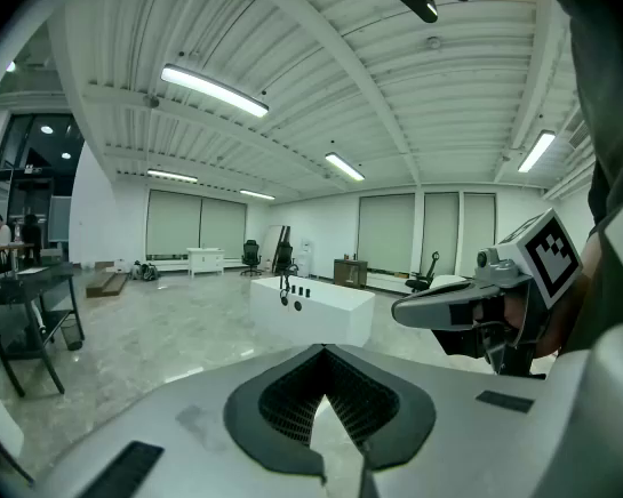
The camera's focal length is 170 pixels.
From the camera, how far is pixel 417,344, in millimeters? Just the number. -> 1685
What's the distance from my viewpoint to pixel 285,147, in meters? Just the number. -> 2.958
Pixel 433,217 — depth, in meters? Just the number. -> 3.637
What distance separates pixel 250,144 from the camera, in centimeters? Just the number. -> 252.3
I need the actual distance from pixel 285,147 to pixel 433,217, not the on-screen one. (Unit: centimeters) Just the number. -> 368.2
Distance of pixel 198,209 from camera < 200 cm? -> Nope.
